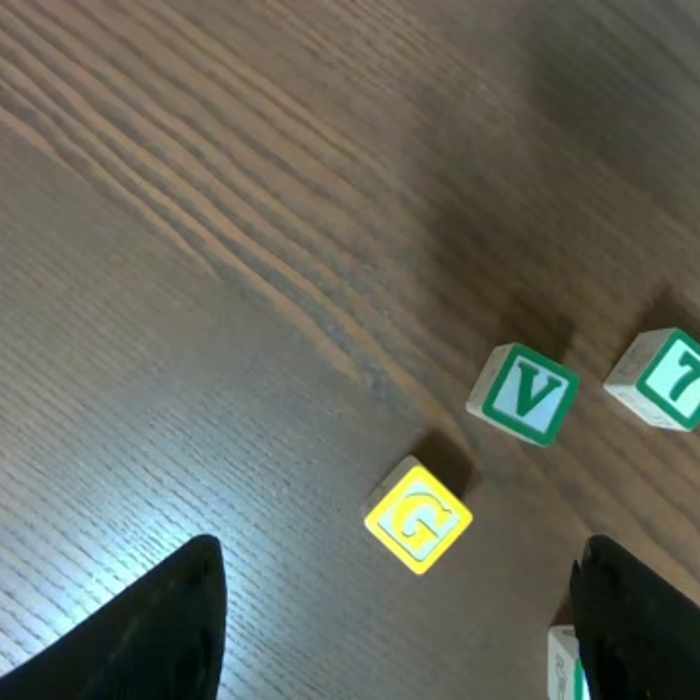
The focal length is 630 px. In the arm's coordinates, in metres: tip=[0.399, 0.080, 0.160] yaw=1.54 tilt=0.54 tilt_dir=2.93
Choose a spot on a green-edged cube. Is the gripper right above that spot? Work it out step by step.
Green-edged cube: at (669, 378)
Going straight down, the gripper lands at: (348, 461)
Error right in the image ≈ 0.122 m
Error up in the image ≈ 0.036 m
Image right, in the arm's axes = (cos(yaw), sin(yaw)) = (cos(1.54), sin(1.54)) = (0.031, 1.000)
Image up, in the arm's axes = (-sin(yaw), cos(yaw)) = (-1.000, 0.031)
Move = error right × image right + error up × image up = 0.122 × (0.031, 1.000) + 0.036 × (-1.000, 0.031) = (-0.032, 0.123) m
New position = tip + move = (0.399, 0.080) + (-0.032, 0.123) = (0.367, 0.203) m
Distance to move = √((-0.032)² + 0.123²) = 0.127 m
Lined up (within 0.02 m)? 0.127 ≥ 0.02, so no
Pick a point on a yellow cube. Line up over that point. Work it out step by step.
Yellow cube: at (419, 518)
Going straight down, the gripper lands at: (348, 461)
Error right in the image ≈ 0.026 m
Error up in the image ≈ -0.017 m
Image right, in the arm's axes = (cos(yaw), sin(yaw)) = (cos(1.54), sin(1.54)) = (0.031, 1.000)
Image up, in the arm's axes = (-sin(yaw), cos(yaw)) = (-1.000, 0.031)
Move = error right × image right + error up × image up = 0.026 × (0.031, 1.000) + (-0.017) × (-1.000, 0.031) = (0.018, 0.025) m
New position = tip + move = (0.399, 0.080) + (0.018, 0.025) = (0.417, 0.105) m
Distance to move = √(0.018² + 0.025²) = 0.031 m
Already lined up (within 0.02 m)? 0.031 ≥ 0.02, so no
